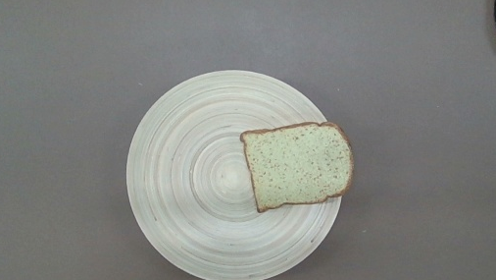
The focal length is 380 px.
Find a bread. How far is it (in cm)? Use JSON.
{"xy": [298, 164], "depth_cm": 51.0}
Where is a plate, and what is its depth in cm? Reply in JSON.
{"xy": [196, 181], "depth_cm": 55.1}
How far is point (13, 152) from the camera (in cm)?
55.1
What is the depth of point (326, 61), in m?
0.532
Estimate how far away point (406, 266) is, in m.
0.580
